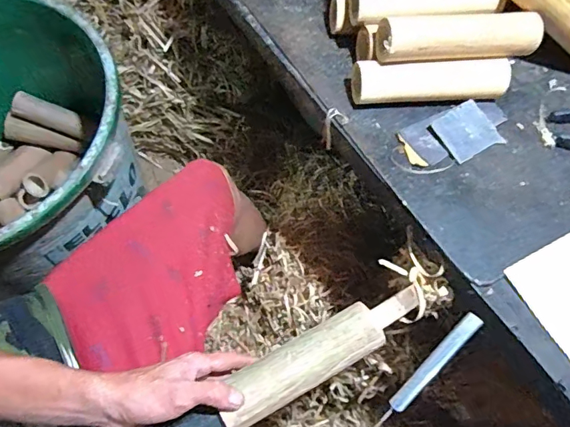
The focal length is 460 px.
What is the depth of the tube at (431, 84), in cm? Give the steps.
Endpoints: (350, 82), (511, 79)
Physical span ≈ 19.2 cm
Span in the image = sqrt((511 - 350)^2 + (82 - 79)^2) = 161 px
Depth = focal length * physical span / span in the image = 460 * 19.2 / 161 = 54.9 cm
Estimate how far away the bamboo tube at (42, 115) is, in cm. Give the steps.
Endpoints: (12, 100), (83, 127)
Physical span ≈ 15.0 cm
Span in the image = sqrt((83 - 12)^2 + (127 - 100)^2) = 76 px
Depth = focal length * physical span / span in the image = 460 * 15.0 / 76 = 90.8 cm
